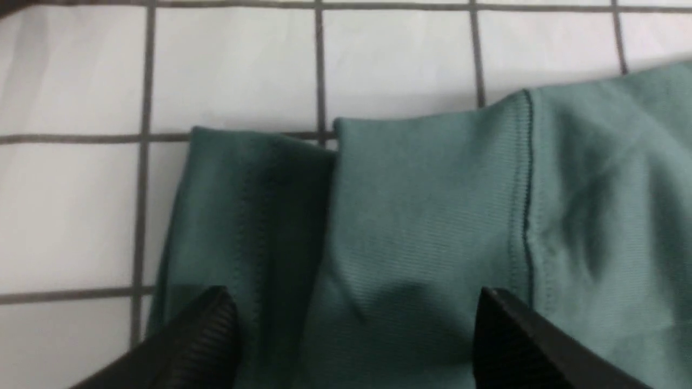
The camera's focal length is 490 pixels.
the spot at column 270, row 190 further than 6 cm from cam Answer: yes
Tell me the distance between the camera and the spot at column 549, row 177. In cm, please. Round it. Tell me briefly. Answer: Close to 13 cm.
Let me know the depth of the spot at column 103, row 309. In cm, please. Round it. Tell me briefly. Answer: Somewhere near 12 cm.
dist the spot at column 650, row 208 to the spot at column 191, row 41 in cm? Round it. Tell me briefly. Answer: I get 14 cm.
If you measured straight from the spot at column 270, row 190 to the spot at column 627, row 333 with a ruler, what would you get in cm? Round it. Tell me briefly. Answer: Roughly 10 cm in a straight line.
